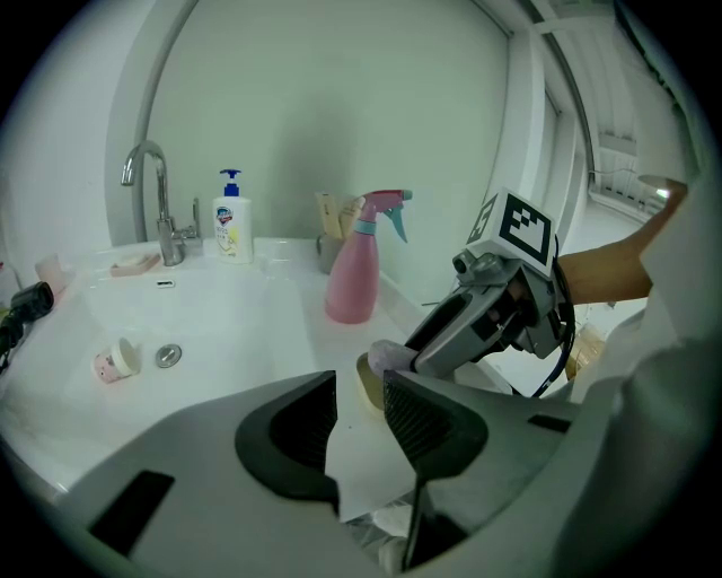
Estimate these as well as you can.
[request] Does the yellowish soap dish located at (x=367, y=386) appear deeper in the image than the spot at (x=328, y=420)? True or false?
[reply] True.
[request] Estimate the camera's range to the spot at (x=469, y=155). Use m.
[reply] That's 0.638 m.
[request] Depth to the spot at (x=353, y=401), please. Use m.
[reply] The camera is 0.157 m from the spot at (x=353, y=401).
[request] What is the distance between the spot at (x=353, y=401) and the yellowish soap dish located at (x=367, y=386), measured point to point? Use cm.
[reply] It comes to 2.2 cm.
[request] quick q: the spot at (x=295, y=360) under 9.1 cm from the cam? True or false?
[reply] False.
